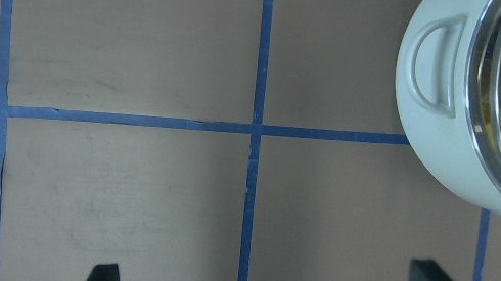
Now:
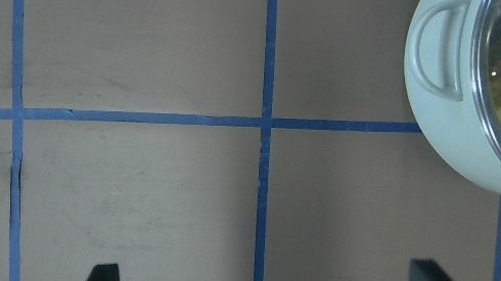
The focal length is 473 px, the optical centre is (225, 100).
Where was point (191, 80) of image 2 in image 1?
[182, 83]
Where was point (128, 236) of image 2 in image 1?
[112, 239]
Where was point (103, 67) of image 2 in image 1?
[93, 67]
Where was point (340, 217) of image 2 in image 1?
[326, 225]
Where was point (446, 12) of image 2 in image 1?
[442, 30]
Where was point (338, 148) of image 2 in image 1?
[327, 157]
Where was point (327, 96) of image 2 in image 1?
[318, 105]
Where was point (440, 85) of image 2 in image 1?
[433, 101]
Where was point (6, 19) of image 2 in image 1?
out of view
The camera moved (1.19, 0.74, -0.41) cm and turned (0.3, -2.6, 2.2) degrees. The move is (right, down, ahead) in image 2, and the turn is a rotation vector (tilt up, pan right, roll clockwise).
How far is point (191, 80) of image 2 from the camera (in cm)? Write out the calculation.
Same point in image 1: (182, 83)
Lens distortion: small
Corrected for the turn = (182, 83) rotated by (-0.3, 2.6, -2.2) degrees = (203, 87)
Shift in x = 203 - 191 = 12 px
Pixels from centre = 203 - 225 = -22 px
Depth = (focal length * move right - pixels from centre * move ahead) / shift = (473 * 1.19 - (-22) * (-0.41)) / 12 = (562.87 - 9.02) / 12 = 553.85 / 12 = 46.2 cm
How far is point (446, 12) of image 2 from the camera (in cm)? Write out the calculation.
Same point in image 1: (442, 30)
Lens distortion: small
Corrected for the turn = (442, 30) rotated by (-0.3, 2.6, -2.2) degrees = (465, 22)
Shift in x = 465 - 446 = 19 px
Pixels from centre = 465 - 225 = 240 px
Depth = (focal length * move right - pixels from centre * move ahead) / shift = (473 * 1.19 - 240 * (-0.41)) / 19 = (562.87 - (-98.4)) / 19 = 661.27 / 19 = 34.8 cm
